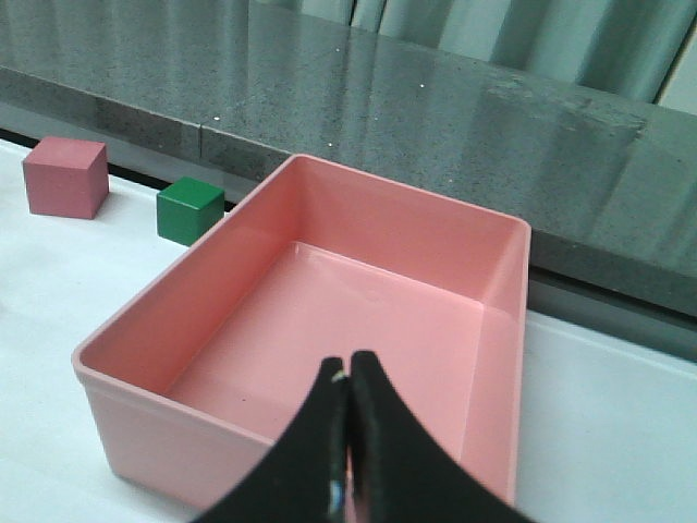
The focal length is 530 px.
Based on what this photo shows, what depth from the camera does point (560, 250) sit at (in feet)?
1.678

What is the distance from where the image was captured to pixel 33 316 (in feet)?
1.441

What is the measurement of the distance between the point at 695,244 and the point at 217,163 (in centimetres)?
49.9

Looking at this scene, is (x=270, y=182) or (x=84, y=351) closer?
(x=84, y=351)

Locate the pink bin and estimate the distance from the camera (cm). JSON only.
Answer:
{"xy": [328, 306], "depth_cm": 50.0}

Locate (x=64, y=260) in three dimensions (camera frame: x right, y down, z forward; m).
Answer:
(-0.259, 0.011, 0.500)

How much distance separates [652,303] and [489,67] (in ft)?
2.142

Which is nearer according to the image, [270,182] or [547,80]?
[270,182]

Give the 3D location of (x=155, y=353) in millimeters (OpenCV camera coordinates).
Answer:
(-127, 70, 362)

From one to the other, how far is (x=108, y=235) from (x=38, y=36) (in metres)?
0.336

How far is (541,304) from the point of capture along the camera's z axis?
0.557m

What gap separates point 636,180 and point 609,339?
237 mm

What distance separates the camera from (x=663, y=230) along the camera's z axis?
0.559 metres

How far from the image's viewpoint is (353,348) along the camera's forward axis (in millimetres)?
462

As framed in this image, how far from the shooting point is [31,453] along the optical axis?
342mm

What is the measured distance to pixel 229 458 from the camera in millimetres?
278

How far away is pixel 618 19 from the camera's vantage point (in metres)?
0.986

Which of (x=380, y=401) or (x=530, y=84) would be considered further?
(x=530, y=84)
